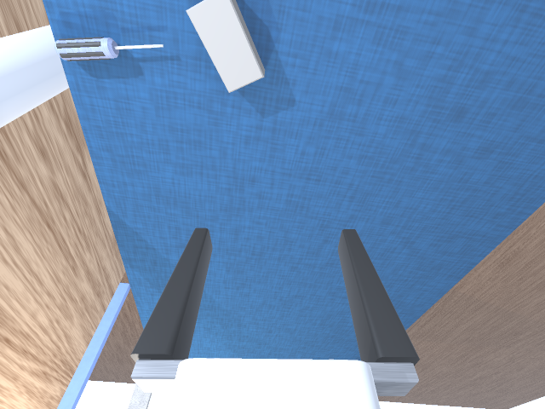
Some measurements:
the screwdriver at pixel (x=92, y=48) distance from the block at pixel (x=227, y=42): 14.4 cm
the screwdriver at pixel (x=92, y=48) camera range: 28.7 cm
the block at pixel (x=227, y=42) depth value: 27.4 cm
depth of point (x=480, y=31): 28.8 cm
lens-to-point (x=414, y=94) distance: 33.1 cm
distance from camera to point (x=351, y=223): 47.6 cm
proximity winner point (x=169, y=78) vs point (x=331, y=354): point (x=169, y=78)
point (x=221, y=182) distance from point (x=331, y=354): 70.8 cm
